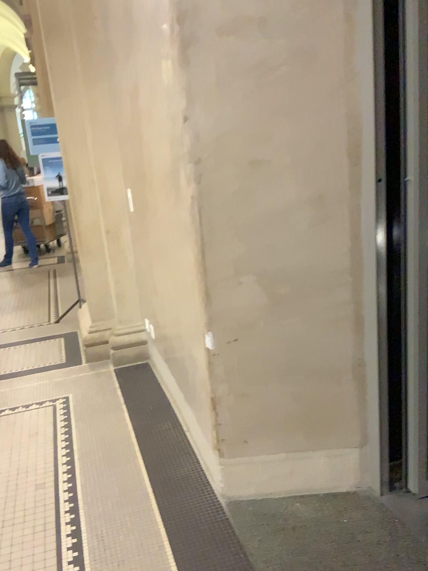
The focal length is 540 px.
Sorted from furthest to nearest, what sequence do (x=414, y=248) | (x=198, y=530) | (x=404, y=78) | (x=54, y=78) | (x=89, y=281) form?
(x=89, y=281) → (x=54, y=78) → (x=198, y=530) → (x=414, y=248) → (x=404, y=78)

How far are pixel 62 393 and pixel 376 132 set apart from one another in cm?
255

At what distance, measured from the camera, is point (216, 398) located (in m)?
2.19

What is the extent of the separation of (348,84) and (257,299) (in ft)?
2.73

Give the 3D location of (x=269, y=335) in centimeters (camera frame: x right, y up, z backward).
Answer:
(22, -19, -212)

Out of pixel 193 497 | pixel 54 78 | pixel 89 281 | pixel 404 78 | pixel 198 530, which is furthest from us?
pixel 89 281

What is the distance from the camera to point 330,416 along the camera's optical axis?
7.28 feet

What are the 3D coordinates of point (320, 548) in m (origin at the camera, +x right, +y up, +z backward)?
(0.39, -0.96, -1.97)

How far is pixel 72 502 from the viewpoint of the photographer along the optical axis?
235 centimetres

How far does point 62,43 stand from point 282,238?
2.39m

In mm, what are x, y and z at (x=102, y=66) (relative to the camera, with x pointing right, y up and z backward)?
(-712, 1401, -3458)

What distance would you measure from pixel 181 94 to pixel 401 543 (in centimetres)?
180

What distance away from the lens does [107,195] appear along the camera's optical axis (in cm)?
367

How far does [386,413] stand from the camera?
220 cm

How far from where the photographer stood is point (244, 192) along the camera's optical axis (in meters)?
1.98

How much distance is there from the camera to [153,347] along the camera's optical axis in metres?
3.52

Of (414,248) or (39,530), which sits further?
(39,530)

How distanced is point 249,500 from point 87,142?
8.25 ft

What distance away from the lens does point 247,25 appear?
6.00 ft

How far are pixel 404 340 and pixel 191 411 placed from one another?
106cm

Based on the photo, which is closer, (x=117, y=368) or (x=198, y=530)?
(x=198, y=530)

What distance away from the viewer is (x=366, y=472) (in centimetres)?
228

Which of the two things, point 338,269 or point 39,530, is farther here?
point 39,530
